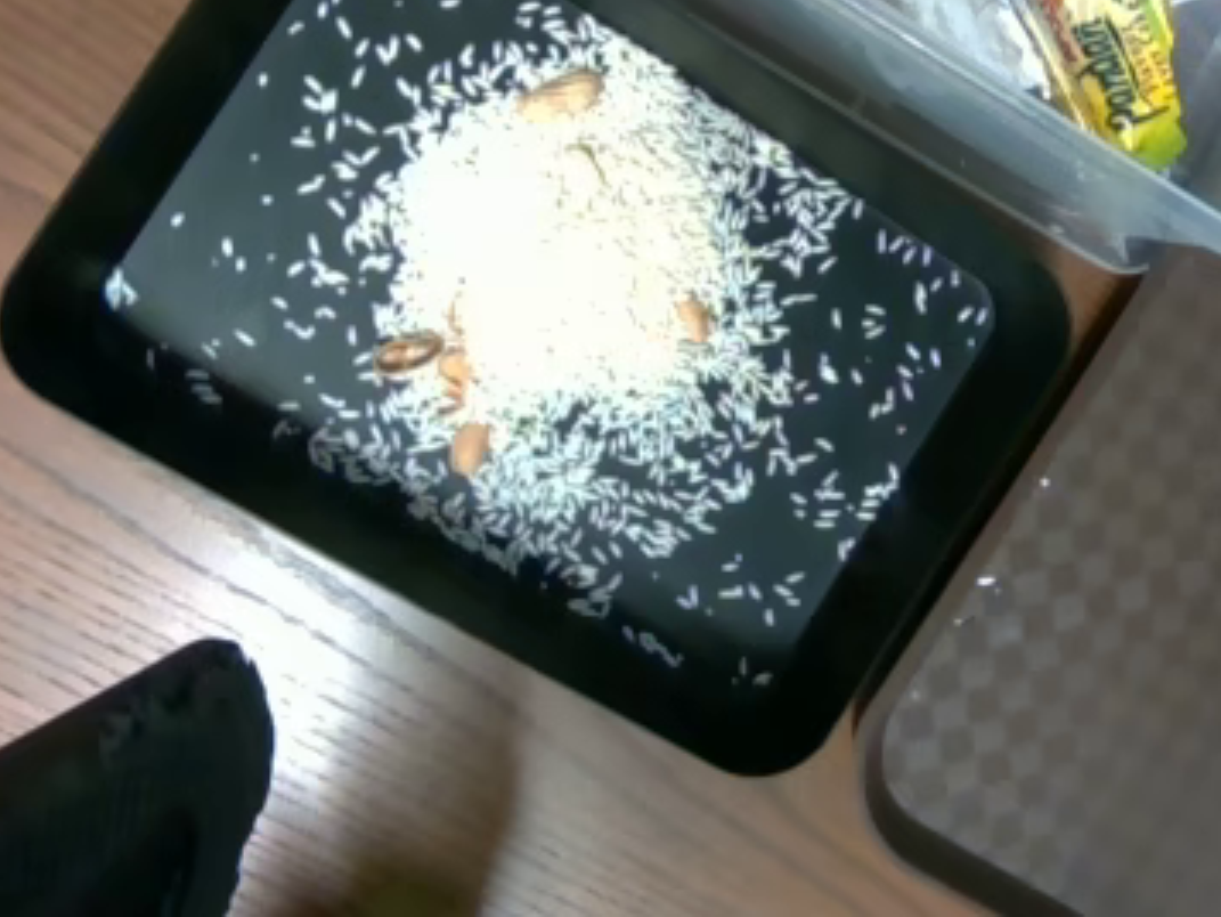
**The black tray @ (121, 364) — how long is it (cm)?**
close to 29.7 centimeters

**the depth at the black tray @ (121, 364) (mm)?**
It's about 335 millimeters away.

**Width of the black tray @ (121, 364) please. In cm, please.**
Just about 21.0 centimeters.

